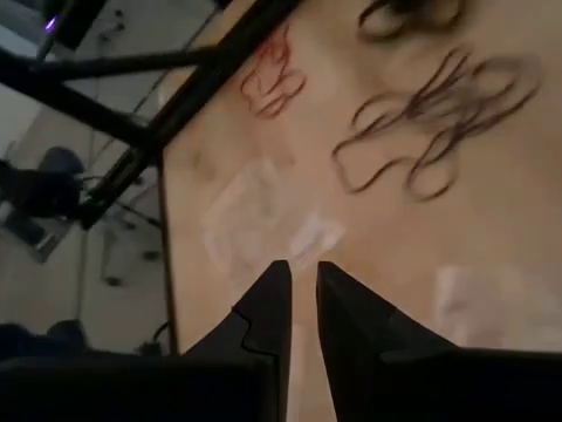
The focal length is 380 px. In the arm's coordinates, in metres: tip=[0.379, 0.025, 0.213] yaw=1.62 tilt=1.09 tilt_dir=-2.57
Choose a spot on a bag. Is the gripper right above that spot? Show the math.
Bag: at (267, 223)
Where the gripper would land: (510, 360)
Offset right in the picture ~ -0.205 m
Offset up in the picture ~ 0.169 m
Picture right, in the arm's axes = (cos(yaw), sin(yaw)) = (cos(1.62), sin(1.62)) = (-0.049, 0.999)
Picture up, in the arm's axes = (-sin(yaw), cos(yaw)) = (-0.999, -0.049)
Move = offset right * picture right + offset up * picture up = -0.205 * (-0.049, 0.999) + 0.169 * (-0.999, -0.049) = (-0.159, -0.213) m
Target = tip + move = (0.379, 0.025) + (-0.159, -0.213) = (0.220, -0.188) m
Length of the move = sqrt((-0.159)**2 + (-0.213)**2) = 0.266 m
Lined up (within 0.02 m)? 0.266 >= 0.02, so no
